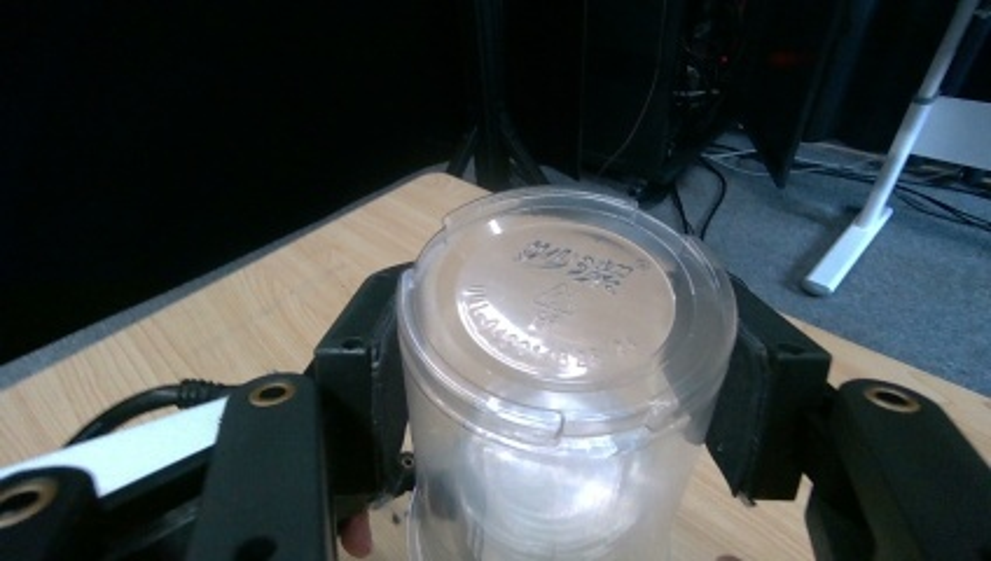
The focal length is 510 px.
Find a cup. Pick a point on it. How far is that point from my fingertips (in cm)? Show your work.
Where the fingertips would meet: at (534, 309), depth ≈ 11.2 cm
Cup: at (569, 305), depth ≈ 8.4 cm
Forward = object depth - fingertip depth = 8.4 - 11.2 = -2.8 cm
Right of the fingertips ≈ 0.3 cm
Down from the fingertips ≈ -0.2 cm
Straight-line distance = sqrt(forward^2 + right^2 + down^2) = sqrt((-2.8)^2 + 0.3^2 + (-0.2)^2) = 2.8 cm
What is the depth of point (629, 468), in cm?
7.6
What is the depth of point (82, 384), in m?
0.393
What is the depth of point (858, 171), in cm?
170.2
